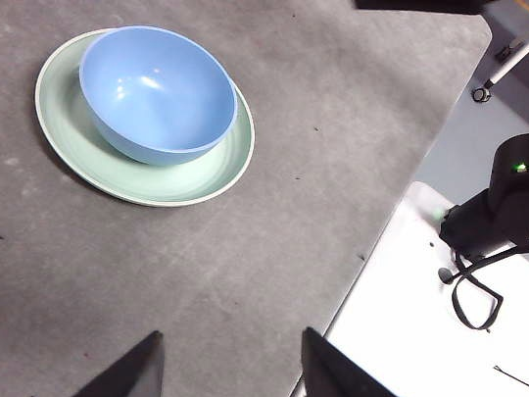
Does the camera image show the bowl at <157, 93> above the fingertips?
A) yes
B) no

A

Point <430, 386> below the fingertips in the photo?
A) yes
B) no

A

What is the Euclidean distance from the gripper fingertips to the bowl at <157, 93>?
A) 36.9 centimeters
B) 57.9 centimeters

A

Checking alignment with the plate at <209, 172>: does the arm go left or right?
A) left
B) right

A

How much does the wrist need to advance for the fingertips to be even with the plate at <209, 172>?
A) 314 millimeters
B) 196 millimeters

A

